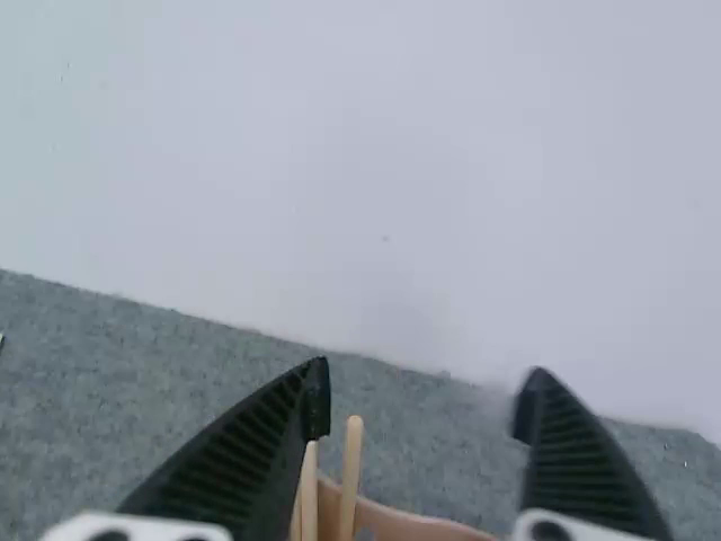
how far point column 493, row 469 from point column 51, row 100
(Unit: millimeters) Leave out the unit.

446

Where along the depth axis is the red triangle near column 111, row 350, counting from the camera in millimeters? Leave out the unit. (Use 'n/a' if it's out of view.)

n/a

What depth would a depth sensor at the camera report for point column 16, row 232 in millimeters? Leave out the unit.

451

Locate a white wall and estimate the distance from the camera (millimeters). (Use 'n/a' if it's out of view.)

column 372, row 135, 390 mm

